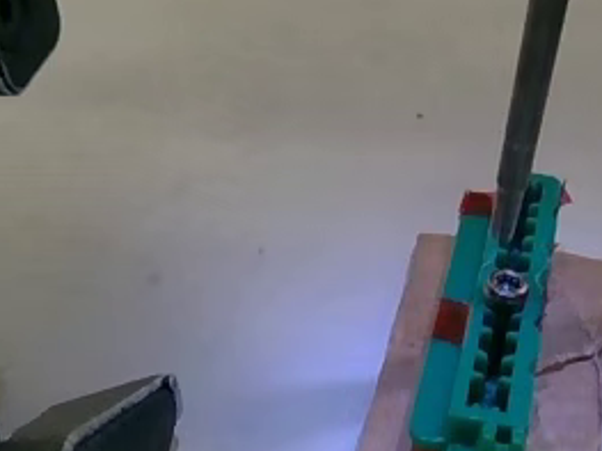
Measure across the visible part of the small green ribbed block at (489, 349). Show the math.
True size ≈ 1.2 cm
Edges: (430, 339), (536, 357)
Size in pixels = √((536 - 430)² + (357 - 339)²) = 108 px
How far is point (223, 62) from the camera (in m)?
0.170
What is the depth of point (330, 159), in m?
0.148
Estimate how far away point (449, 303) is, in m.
0.098
